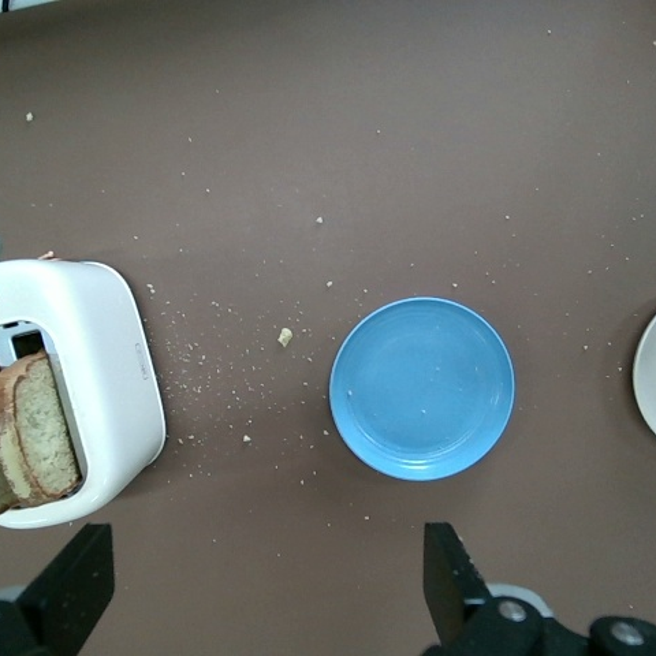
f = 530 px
to get centred horizontally in the frame, the toaster seen at (0, 313) needs to go right.
To reach the toaster seen at (0, 313), the blue plate seen at (422, 381) would have to move horizontally in the image, toward the left.
Gripper direction (vertical, image) to get away from the toaster seen at (0, 313): down.
